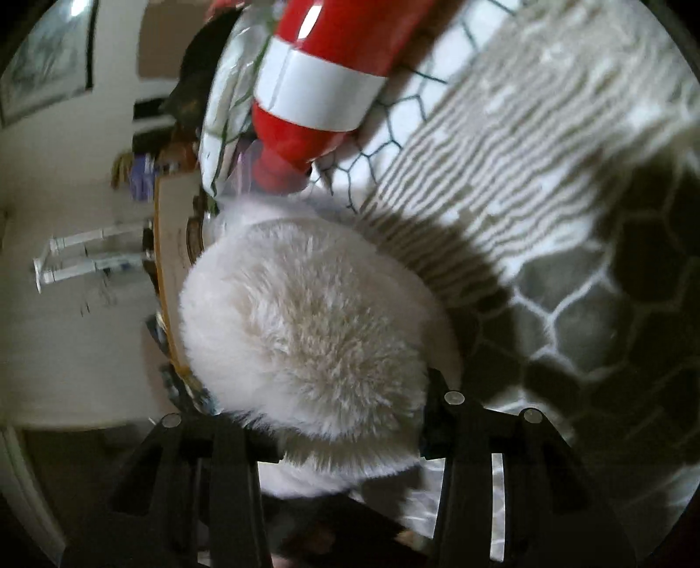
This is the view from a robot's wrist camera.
Input: Let me check the distance from the surface at (327, 180) to the surface at (123, 234). Tell me briefly.
Output: Around 77.7 in, point to point.
Input: So how far away from us is the surface at (482, 132) in this picture? Answer in a sentence.
Output: That's 3.4 in.
Input: What is the depth value of the surface at (316, 97)? Tell me briefly.
Output: Somewhere near 4.2 in.
